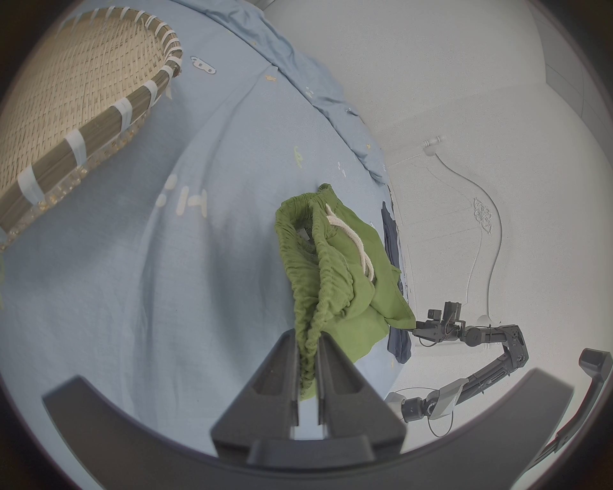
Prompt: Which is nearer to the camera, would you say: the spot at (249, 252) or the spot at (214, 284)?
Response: spot at (214, 284)

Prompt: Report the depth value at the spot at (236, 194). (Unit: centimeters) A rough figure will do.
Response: 17

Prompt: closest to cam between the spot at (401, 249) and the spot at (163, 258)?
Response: spot at (163, 258)

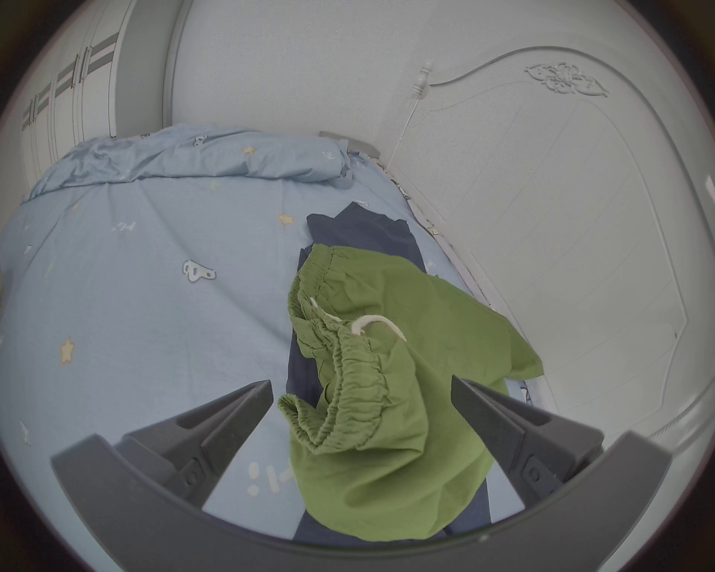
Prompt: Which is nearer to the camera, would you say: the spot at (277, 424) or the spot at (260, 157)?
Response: spot at (277, 424)

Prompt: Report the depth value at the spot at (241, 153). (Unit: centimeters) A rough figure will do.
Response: 39

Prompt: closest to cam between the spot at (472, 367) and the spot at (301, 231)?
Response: spot at (472, 367)

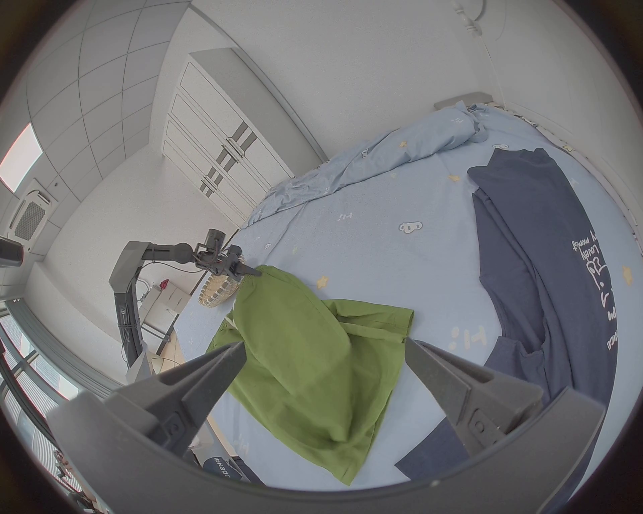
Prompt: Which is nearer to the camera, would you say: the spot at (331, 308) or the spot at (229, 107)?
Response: spot at (331, 308)

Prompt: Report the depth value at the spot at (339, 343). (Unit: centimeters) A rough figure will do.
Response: 23

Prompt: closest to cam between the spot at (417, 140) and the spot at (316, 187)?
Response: spot at (417, 140)

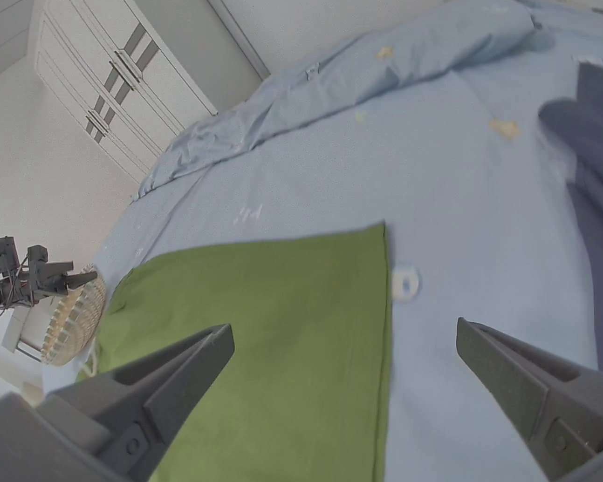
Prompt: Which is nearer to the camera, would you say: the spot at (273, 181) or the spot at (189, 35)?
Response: spot at (273, 181)

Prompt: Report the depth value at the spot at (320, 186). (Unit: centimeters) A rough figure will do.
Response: 28

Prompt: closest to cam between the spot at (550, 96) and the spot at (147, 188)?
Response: spot at (550, 96)

